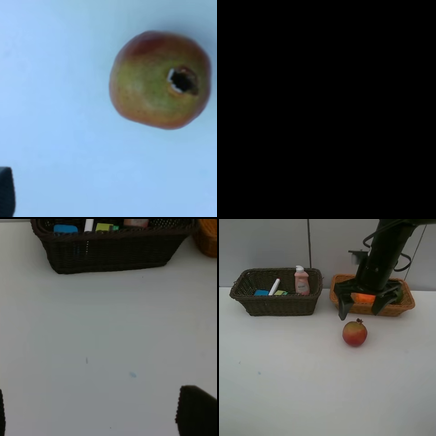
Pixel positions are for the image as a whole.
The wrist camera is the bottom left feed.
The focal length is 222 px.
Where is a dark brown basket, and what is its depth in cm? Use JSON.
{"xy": [112, 253], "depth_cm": 47.5}
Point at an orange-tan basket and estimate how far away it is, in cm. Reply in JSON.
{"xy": [212, 239], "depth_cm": 52.0}
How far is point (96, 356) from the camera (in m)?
0.40
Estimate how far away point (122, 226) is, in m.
0.57
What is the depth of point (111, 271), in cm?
52.9
